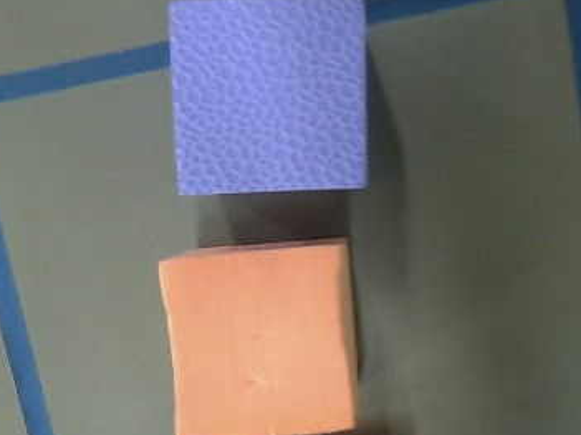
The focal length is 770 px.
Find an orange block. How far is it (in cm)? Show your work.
Position in the image: (262, 339)
Edges: (171, 349), (352, 332)
Span in pixels = sqrt((352 - 171)^2 + (349 - 332)^2) = 182 px
Actual span: about 5.8 cm
Depth = focal length * actual span / span in pixels = 770 * 5.8 / 182 = 24.5 cm
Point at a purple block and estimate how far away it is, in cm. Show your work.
Position in the image: (268, 68)
Edges: (172, 97), (365, 90)
Span in pixels = sqrt((365 - 172)^2 + (97 - 90)^2) = 193 px
Actual span: about 5.9 cm
Depth = focal length * actual span / span in pixels = 770 * 5.9 / 193 = 23.5 cm
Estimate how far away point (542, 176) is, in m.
0.305
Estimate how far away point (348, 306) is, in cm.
25.5
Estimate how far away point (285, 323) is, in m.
0.246
